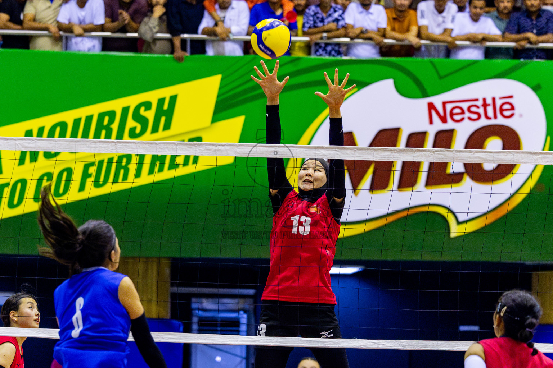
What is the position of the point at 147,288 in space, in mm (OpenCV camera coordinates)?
(-1974, 1604, 16719)

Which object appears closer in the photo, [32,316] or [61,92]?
[32,316]

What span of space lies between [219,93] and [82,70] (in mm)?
1873

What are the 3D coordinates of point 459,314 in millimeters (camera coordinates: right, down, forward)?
(3346, 2403, 19969)

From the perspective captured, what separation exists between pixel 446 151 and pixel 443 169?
6201mm

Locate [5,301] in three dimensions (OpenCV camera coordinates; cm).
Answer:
(-208, 90, 837)

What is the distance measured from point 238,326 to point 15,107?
6.33 m

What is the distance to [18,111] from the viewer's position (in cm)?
1470

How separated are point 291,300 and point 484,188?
25.2ft

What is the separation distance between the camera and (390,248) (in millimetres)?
15219

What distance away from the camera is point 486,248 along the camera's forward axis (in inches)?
587

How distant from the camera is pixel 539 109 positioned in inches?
595

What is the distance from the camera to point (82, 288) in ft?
17.4

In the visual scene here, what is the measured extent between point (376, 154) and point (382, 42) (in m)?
6.86

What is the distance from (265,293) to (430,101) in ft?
24.6

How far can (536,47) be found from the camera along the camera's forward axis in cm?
1557

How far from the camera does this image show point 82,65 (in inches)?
580

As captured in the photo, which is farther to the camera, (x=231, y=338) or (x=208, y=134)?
(x=208, y=134)

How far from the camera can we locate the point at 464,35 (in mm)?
15617

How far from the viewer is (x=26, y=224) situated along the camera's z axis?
581 inches

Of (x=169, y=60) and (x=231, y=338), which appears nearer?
(x=231, y=338)
